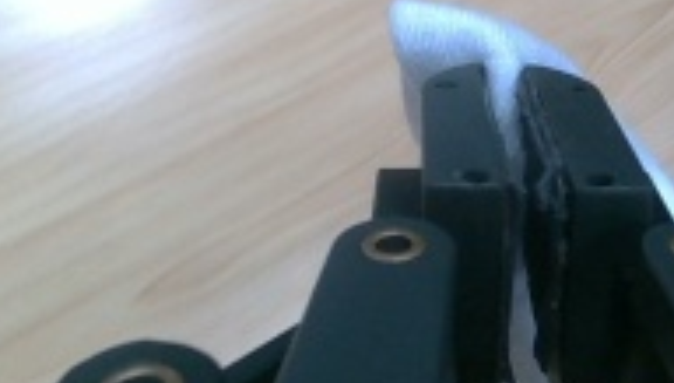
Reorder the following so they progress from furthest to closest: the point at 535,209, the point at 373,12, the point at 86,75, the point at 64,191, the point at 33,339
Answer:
the point at 373,12
the point at 86,75
the point at 64,191
the point at 33,339
the point at 535,209

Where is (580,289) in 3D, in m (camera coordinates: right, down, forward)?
(0.027, 0.011, 0.083)

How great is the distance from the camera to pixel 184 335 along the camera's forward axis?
0.927 ft

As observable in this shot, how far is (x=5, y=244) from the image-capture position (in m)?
0.299

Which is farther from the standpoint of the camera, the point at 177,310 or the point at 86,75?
the point at 86,75

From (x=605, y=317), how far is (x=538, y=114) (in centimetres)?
2.9

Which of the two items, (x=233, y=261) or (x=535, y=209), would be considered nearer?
(x=535, y=209)

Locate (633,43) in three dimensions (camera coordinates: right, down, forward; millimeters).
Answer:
(153, -76, 373)

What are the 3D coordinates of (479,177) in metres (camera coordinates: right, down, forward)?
(0.016, -0.002, 0.084)

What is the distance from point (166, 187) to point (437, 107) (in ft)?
0.753

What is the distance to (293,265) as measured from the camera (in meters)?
0.298

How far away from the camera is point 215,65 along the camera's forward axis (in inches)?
13.76

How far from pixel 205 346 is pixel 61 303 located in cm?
5.3

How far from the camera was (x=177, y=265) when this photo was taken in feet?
0.974

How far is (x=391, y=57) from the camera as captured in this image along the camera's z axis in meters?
0.358

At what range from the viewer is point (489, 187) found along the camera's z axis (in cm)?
8.2

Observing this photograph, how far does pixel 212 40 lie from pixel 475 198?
11.50 inches

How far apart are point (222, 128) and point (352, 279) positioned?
0.266m

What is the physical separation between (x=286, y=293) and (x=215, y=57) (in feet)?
0.394

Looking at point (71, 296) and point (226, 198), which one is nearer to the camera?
point (71, 296)

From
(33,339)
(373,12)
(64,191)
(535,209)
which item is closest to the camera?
(535,209)

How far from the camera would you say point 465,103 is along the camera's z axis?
0.325 feet

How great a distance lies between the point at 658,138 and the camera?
339 mm
